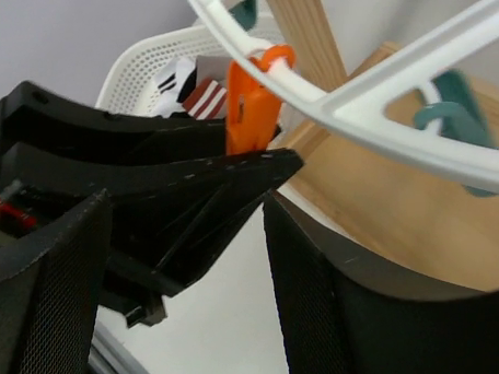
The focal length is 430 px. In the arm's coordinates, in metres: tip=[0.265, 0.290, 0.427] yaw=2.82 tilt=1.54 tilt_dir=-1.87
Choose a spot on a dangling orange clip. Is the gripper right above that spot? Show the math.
Dangling orange clip: at (254, 107)
Going straight down, the gripper lands at: (386, 372)
Gap right in the picture ≈ 0.023 m (measured parallel to the ground, though from here the point appears left of the landing spot)
Gap up in the picture ≈ 0.042 m
Picture right, in the arm's axes = (cos(yaw), sin(yaw)) = (cos(2.82), sin(2.82)) = (-0.949, 0.316)
Picture up, in the arm's axes = (-sin(yaw), cos(yaw)) = (-0.316, -0.949)
Move = gap right × picture right + gap up × picture up = 0.023 × (-0.949, 0.316) + 0.042 × (-0.316, -0.949) = (-0.035, -0.033) m
Target = tip + move = (0.265, 0.290) + (-0.035, -0.033) = (0.230, 0.257) m
Distance to move = √((-0.035)² + (-0.033)²) = 0.048 m
Lined up (within 0.02 m)? 0.048 ≥ 0.02, so no
